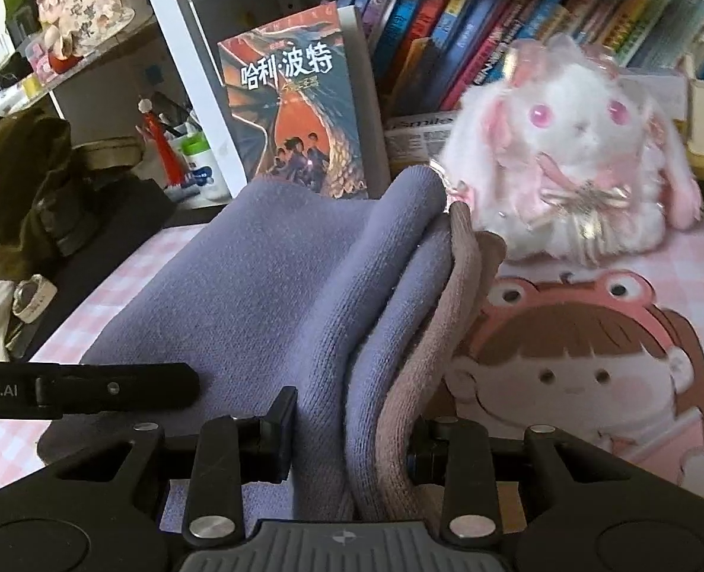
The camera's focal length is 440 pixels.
<question>How far away from the viewer does the large book at pixel 297,106 sit?</question>
<answer>Approx. 16.2 inches</answer>
<question>Depth reading at the packed bookshelf at pixel 534,17?</question>
<answer>Approx. 14.1 inches</answer>
<question>between point 680,411 and point 101,214 which is further from camera</question>
<answer>Point 101,214</answer>
<question>Looking at this photo, what's the depth of point 628,402?</question>
<answer>Approx. 8.6 inches</answer>
<question>point 247,355 vs point 460,3, which is further away</question>
<answer>Point 460,3</answer>
<question>What's the 3D distance the large book at pixel 297,106 to the packed bookshelf at pixel 534,17?</question>
<answer>Approx. 10.2 inches</answer>
<question>In terms of distance from the camera, does point 24,422 exceed point 647,409? Write 1 for yes and 0 for no.</question>
<answer>1</answer>
